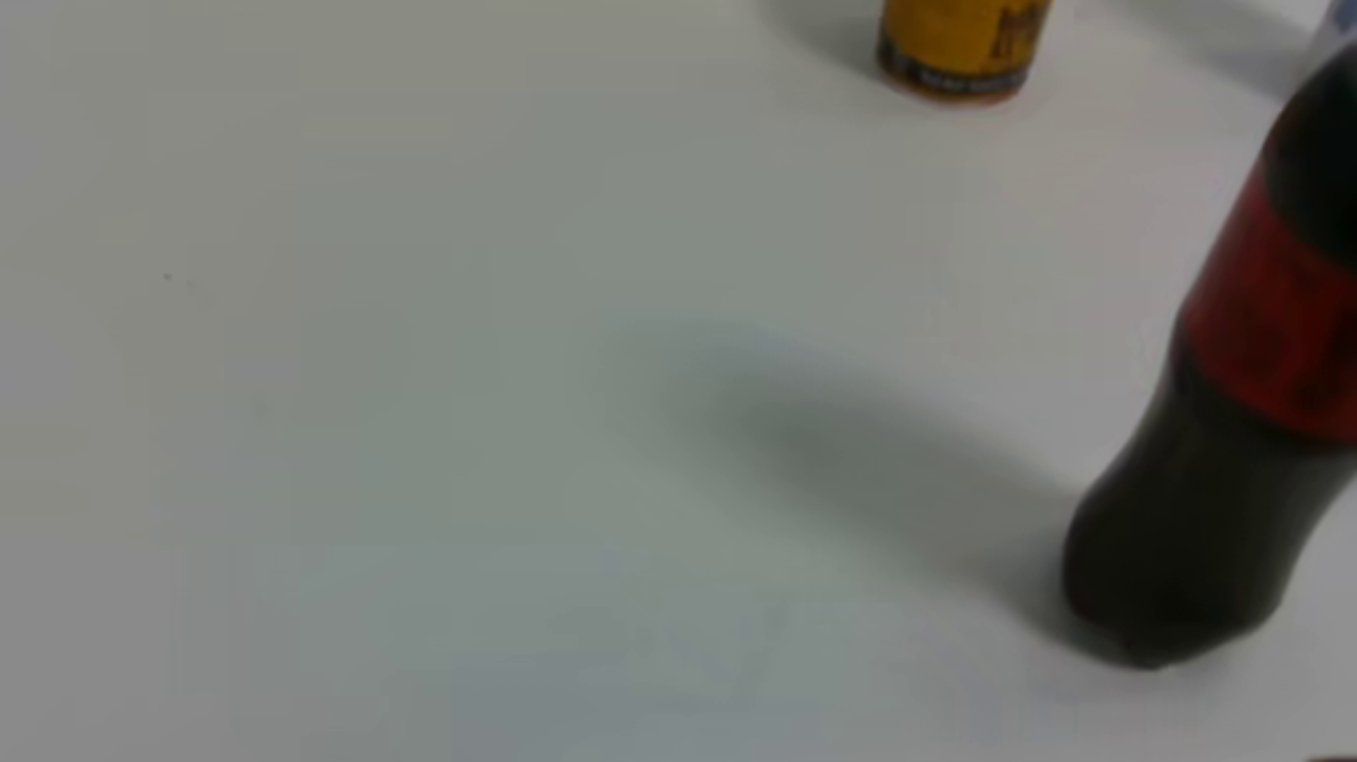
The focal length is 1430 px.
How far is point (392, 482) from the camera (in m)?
0.46
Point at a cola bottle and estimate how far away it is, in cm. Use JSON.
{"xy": [1185, 541], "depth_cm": 38.4}
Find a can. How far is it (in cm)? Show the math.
Pixel: (966, 1)
Edges: (883, 21), (1044, 21)
Span in pixels = 1044 − 883 = 161 px
True span ≈ 6.3 cm
Depth = focal length × true span ÷ span in pixels = 1430 × 6.3 ÷ 161 = 56.0 cm
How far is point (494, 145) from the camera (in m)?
0.58
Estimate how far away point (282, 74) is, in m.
0.60
